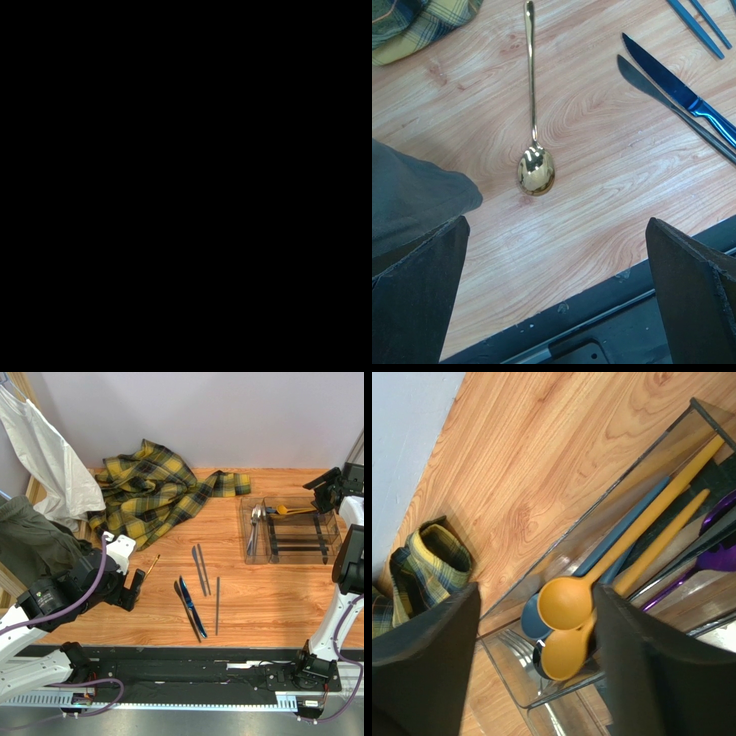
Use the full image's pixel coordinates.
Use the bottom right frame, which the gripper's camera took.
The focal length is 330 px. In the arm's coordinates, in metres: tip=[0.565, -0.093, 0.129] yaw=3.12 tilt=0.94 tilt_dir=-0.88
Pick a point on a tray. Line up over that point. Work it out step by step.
Tray: pixel (704, 411)
Going straight down, the gripper lands at: (636, 552)
Gap right in the image ≈ 0.055 m
Gap up in the image ≈ 0.073 m
Image right, in the arm's axes = (cos(yaw), sin(yaw)) = (cos(3.12), sin(3.12)) = (-1.000, 0.022)
Image up, in the arm's axes = (-sin(yaw), cos(yaw)) = (-0.022, -1.000)
Move = gap right * image right + gap up * image up = 0.055 * (-1.000, 0.022) + 0.073 * (-0.022, -1.000) = (-0.057, -0.072) m
Target = tip + move = (0.565, -0.093) + (-0.057, -0.072) = (0.508, -0.165) m
Length of the move = sqrt((-0.057)^2 + (-0.072)^2) = 0.092 m
Lined up to begin with (within 0.02 m)? 0.092 >= 0.02, so no
